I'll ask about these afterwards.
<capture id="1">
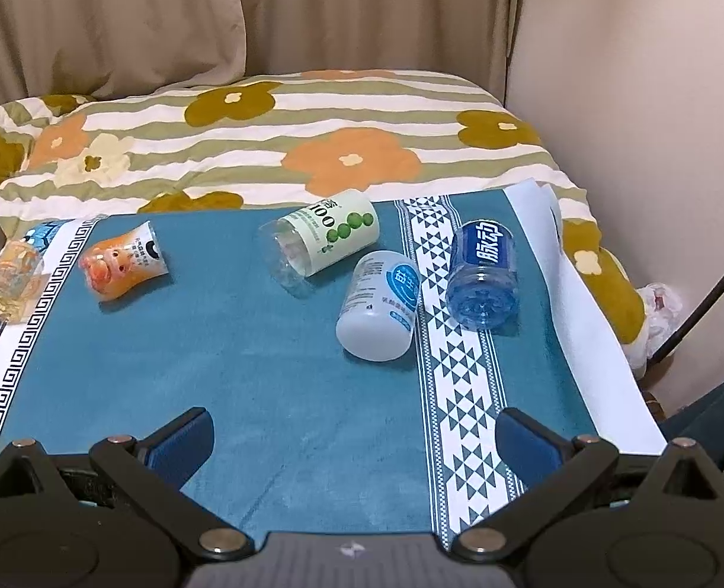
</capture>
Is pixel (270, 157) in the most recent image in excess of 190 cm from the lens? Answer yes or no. No
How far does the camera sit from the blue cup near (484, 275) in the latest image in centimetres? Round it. ~35 cm
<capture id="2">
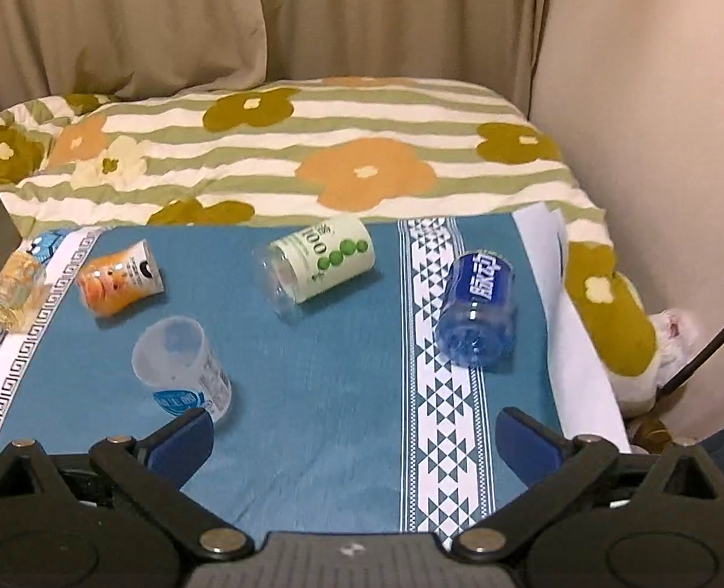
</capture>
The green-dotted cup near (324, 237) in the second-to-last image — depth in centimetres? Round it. ~40 cm
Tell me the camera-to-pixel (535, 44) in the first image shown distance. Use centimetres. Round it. ~111 cm
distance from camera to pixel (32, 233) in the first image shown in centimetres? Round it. ~49 cm
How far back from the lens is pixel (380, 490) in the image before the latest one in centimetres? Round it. ~29 cm
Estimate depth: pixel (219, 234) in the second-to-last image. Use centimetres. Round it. ~47 cm
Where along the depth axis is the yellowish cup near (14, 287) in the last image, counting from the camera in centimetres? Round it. ~38 cm
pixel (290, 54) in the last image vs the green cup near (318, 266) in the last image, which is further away Pixel (290, 54) in the last image
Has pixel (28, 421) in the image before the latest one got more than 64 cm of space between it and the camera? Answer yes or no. No
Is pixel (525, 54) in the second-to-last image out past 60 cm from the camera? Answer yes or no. Yes
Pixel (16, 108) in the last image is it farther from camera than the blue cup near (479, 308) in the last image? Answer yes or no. Yes
